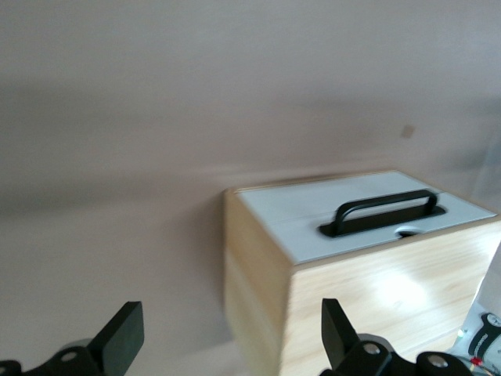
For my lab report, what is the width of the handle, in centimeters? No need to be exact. 4
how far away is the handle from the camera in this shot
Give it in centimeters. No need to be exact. 38
